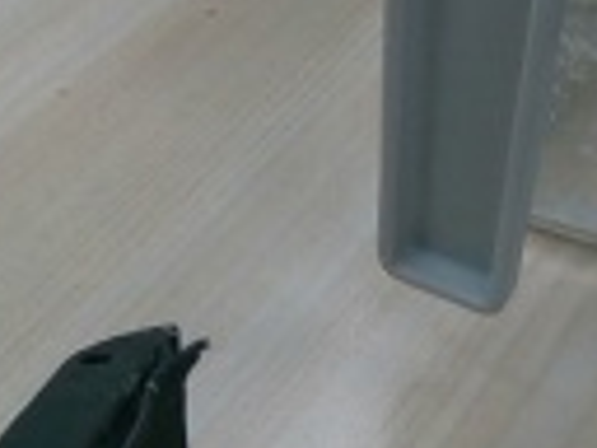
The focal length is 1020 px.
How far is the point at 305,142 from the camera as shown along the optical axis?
0.712ft

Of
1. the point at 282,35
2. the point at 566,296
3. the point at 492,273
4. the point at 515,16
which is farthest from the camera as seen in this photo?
the point at 282,35

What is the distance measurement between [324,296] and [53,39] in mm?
99

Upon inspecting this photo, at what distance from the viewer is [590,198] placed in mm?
186

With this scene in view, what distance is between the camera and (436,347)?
181 millimetres

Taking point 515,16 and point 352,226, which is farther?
point 352,226

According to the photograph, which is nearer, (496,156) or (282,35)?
(496,156)

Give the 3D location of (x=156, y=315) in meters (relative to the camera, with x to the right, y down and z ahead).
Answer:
(-0.026, 0.017, 0.190)

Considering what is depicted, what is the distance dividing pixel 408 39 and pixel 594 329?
75 mm

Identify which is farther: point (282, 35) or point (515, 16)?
point (282, 35)

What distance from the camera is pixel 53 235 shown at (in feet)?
0.671

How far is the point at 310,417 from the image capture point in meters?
0.173

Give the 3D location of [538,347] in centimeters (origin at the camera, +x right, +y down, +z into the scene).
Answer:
(4.4, 2.2, 17.9)

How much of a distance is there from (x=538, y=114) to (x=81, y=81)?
0.426 ft

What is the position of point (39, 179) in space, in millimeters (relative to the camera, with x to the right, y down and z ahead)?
(-52, -9, 215)

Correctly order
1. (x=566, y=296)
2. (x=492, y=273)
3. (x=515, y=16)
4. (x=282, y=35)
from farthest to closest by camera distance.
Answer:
1. (x=282, y=35)
2. (x=566, y=296)
3. (x=492, y=273)
4. (x=515, y=16)

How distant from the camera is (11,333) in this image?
0.621 ft

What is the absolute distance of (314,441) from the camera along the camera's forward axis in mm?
170

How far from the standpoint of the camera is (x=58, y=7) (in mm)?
253

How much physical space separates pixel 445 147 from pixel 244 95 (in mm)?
91

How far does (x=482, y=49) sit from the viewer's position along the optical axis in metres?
0.131

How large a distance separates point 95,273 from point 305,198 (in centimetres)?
4.4

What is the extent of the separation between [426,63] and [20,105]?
0.121 meters
